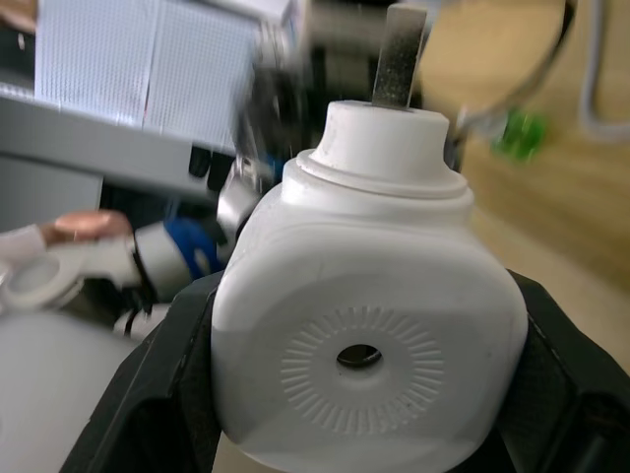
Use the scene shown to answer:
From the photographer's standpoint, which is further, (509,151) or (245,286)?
(509,151)

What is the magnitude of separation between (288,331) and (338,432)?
0.086 feet

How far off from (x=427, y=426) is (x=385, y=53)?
0.071m

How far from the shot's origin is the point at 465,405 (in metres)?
0.073

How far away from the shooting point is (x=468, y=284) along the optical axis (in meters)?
0.063

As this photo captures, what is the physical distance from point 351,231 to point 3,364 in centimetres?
23.2

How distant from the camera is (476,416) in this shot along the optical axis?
0.242ft

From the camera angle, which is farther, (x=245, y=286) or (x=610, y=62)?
(x=610, y=62)

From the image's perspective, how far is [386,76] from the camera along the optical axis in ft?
0.226

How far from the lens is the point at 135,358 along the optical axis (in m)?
0.063

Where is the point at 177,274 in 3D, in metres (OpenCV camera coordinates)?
(-0.111, 0.026, 0.306)

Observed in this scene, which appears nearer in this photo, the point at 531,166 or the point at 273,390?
the point at 273,390

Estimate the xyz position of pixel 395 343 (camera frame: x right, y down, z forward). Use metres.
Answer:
(0.014, 0.018, 0.069)

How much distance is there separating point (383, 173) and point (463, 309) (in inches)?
1.05

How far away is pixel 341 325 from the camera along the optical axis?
68 mm

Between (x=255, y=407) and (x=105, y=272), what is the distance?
265 millimetres

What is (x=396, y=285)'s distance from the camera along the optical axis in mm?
64

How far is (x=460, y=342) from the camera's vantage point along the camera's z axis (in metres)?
0.067

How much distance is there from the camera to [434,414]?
0.075 m

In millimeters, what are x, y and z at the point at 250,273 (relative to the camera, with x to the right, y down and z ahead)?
(-11, 5, 63)

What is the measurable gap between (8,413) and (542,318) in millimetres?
226
